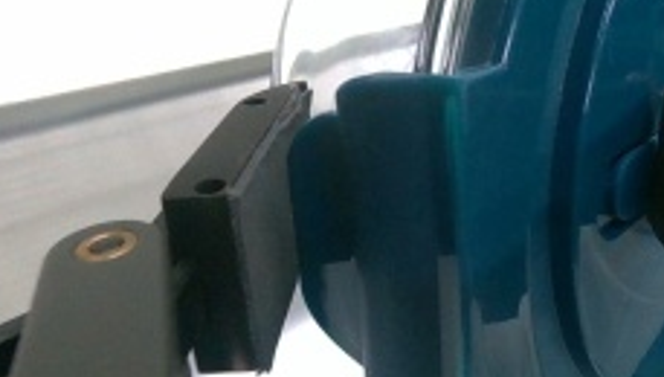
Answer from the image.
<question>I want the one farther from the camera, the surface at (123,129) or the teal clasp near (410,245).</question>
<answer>surface at (123,129)</answer>
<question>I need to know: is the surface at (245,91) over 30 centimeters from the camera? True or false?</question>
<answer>True.</answer>
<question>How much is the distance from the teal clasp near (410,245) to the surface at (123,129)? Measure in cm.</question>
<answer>33.0</answer>
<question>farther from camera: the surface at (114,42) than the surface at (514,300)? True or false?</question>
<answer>True.</answer>
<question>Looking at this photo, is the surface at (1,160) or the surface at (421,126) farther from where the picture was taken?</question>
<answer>surface at (1,160)</answer>
